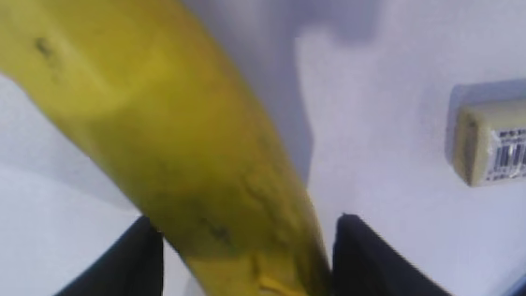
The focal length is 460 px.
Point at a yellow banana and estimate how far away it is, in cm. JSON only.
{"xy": [174, 125], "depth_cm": 8.2}
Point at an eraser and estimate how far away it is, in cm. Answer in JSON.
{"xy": [497, 142], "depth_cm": 12.3}
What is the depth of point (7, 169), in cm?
12.5
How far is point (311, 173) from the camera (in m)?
0.136
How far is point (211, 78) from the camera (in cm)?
8.6
